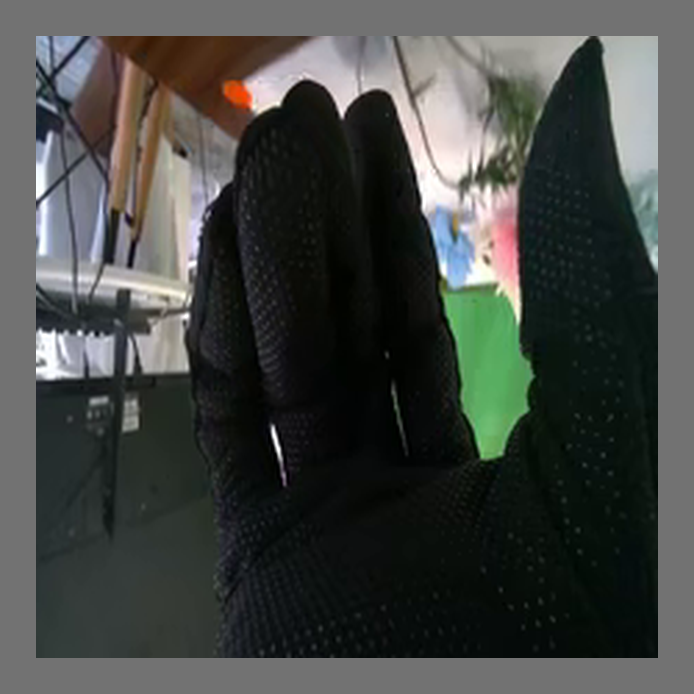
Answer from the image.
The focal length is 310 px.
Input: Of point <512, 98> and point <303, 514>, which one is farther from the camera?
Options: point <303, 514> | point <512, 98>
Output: point <512, 98>
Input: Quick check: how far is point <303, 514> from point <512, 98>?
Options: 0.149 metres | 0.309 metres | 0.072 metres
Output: 0.149 metres
